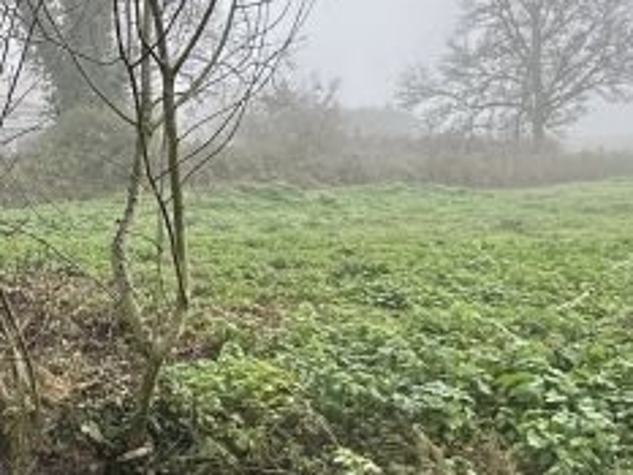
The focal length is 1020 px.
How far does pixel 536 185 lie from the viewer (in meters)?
39.0

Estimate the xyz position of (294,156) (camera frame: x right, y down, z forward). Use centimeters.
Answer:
(-100, -252, 3335)

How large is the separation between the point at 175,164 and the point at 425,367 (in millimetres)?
3064

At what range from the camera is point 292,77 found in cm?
3935

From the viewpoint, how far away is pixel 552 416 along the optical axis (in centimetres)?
757

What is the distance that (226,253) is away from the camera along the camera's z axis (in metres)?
16.0

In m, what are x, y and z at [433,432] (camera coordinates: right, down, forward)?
(0.73, 1.39, 7.60)

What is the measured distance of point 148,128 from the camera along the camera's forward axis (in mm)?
6775

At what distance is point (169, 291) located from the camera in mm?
12591

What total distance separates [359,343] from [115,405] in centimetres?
247

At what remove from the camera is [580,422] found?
24.6ft

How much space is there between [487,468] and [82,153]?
75.7 ft

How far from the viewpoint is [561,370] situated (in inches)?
344

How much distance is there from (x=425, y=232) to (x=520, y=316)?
9.33 meters

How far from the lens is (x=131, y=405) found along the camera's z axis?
775 centimetres

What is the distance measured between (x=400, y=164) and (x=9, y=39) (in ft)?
95.1

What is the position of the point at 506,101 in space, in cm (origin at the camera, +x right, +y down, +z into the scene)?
(672, -518, 4382)
